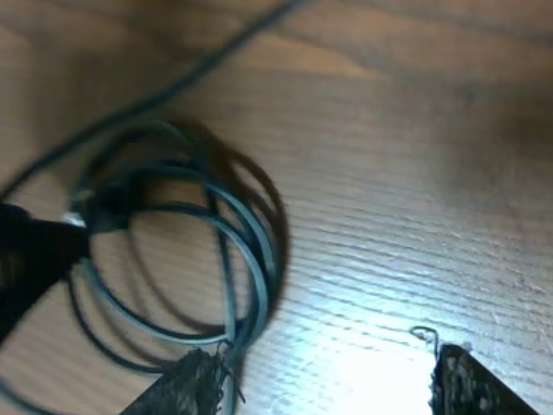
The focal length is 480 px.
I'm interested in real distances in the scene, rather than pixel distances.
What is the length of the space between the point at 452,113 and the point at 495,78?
1.7 centimetres

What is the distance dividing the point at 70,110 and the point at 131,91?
0.040 meters

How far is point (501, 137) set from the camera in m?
0.152

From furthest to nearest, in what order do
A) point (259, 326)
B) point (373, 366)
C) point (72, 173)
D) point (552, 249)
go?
point (72, 173) → point (259, 326) → point (373, 366) → point (552, 249)

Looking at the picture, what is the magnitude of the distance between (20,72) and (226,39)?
12.6 centimetres

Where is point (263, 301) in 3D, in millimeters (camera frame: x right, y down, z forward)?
(-5, 38, 195)

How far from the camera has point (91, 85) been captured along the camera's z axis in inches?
9.29

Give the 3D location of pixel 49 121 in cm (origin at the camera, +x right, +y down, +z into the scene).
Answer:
(-11.2, -4.3, 25.0)

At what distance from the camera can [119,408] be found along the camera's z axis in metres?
0.241

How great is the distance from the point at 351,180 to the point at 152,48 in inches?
4.29

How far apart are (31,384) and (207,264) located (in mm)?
140

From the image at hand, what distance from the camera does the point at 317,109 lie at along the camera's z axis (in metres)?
0.182

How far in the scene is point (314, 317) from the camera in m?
0.187

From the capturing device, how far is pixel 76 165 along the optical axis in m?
0.244

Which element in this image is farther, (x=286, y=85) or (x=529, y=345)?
(x=286, y=85)

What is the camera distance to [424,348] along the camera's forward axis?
0.550ft

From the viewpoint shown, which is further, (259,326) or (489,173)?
(259,326)

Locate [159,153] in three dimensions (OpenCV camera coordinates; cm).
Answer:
(-5.1, -2.4, 21.9)

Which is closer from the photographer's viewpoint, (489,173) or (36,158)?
(489,173)

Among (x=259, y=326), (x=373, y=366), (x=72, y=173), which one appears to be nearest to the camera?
(x=373, y=366)

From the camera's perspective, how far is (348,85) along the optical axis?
0.176m

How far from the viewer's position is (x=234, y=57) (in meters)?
0.198

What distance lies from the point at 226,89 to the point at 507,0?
0.109 m
